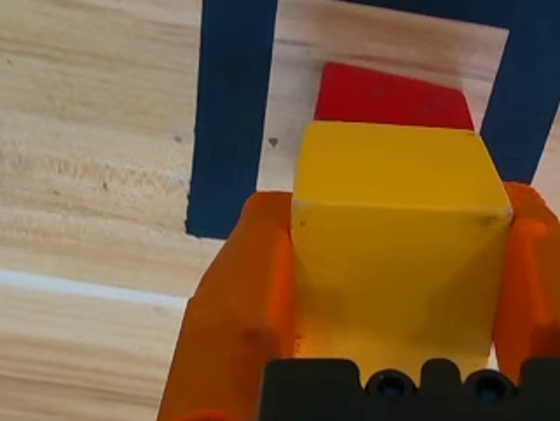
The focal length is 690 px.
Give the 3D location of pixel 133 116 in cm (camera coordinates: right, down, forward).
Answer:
(-4.2, -2.8, 20.4)

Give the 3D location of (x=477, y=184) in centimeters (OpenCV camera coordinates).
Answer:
(3.8, -0.5, 12.8)

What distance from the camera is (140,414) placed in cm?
27.4

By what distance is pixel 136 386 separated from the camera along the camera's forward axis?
0.266 metres

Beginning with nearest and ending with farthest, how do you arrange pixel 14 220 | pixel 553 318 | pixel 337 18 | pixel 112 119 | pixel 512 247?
pixel 553 318
pixel 512 247
pixel 337 18
pixel 112 119
pixel 14 220

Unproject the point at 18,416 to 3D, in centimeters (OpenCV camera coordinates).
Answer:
(-10.0, 7.9, 28.2)

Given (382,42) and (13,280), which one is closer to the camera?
(382,42)

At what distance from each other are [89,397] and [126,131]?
11.7cm

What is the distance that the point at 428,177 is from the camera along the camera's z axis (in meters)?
0.130

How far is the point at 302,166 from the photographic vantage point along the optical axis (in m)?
0.134

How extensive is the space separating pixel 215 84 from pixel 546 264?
114 mm

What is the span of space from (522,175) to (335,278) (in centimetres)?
9.4

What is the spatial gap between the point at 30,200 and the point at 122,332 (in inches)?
2.28

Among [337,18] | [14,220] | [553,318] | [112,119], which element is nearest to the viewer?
[553,318]

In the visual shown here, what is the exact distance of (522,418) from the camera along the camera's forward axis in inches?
2.90

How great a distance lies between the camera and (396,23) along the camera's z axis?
0.178 m

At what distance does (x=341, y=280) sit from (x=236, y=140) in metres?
0.084

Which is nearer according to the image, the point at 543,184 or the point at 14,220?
the point at 543,184

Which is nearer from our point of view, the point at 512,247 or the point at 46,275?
the point at 512,247

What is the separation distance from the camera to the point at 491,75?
18.2cm

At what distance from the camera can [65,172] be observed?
0.217m

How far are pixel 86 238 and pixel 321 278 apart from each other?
0.122 meters

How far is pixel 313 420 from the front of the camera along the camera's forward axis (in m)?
0.076
